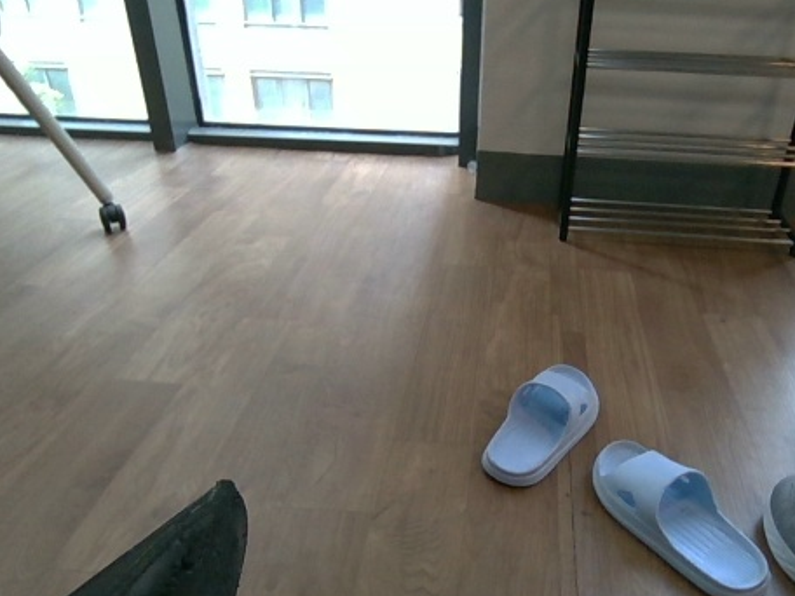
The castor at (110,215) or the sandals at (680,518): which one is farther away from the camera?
the castor
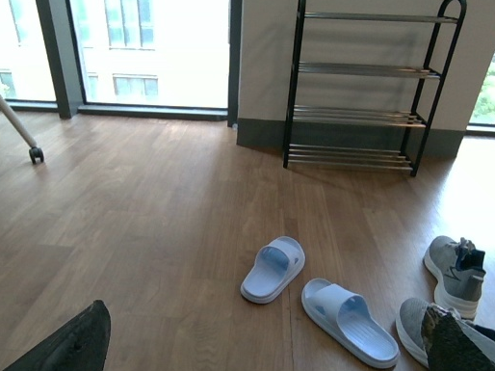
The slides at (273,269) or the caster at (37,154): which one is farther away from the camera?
the caster
